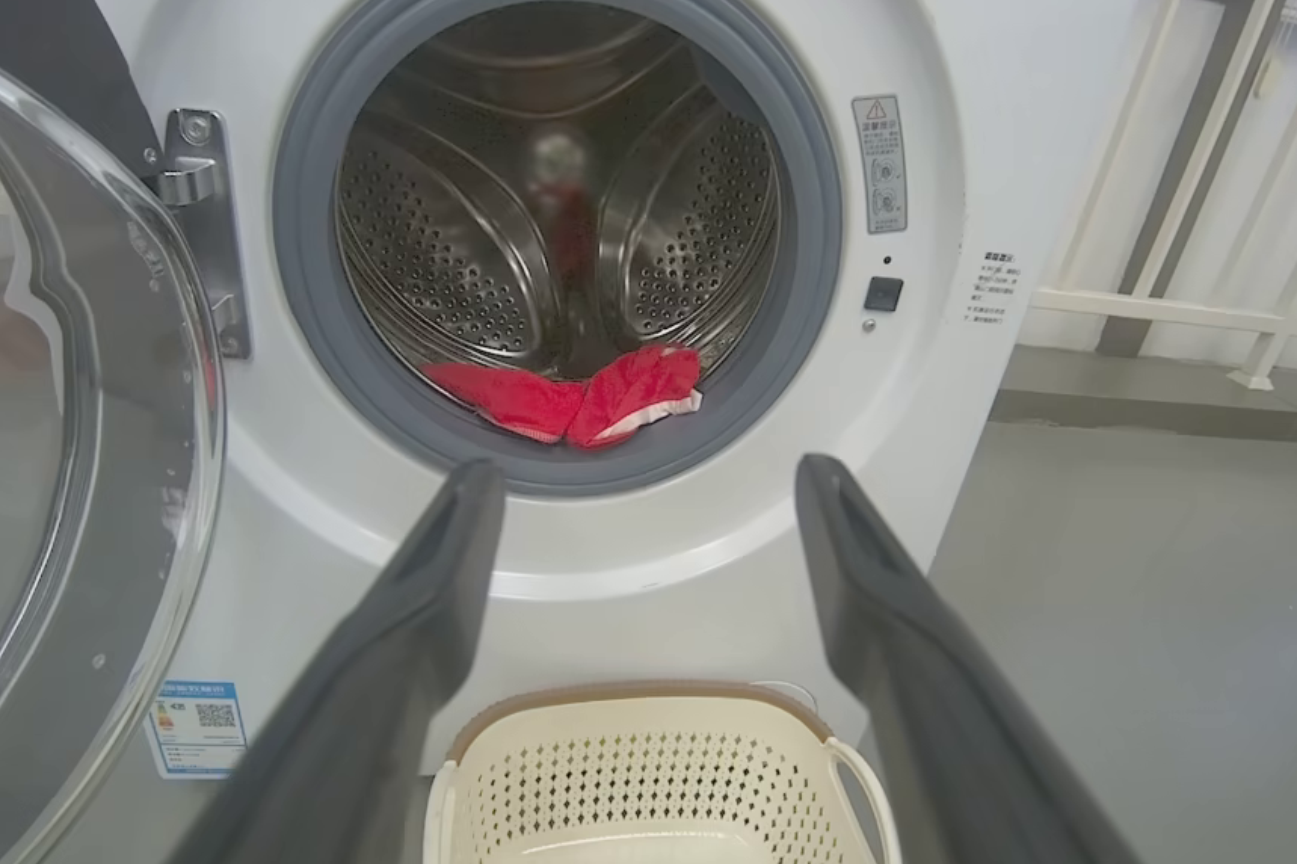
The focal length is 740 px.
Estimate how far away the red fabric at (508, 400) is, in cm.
56.4
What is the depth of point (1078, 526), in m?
1.072
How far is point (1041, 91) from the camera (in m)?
0.404
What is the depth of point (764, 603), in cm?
54.3
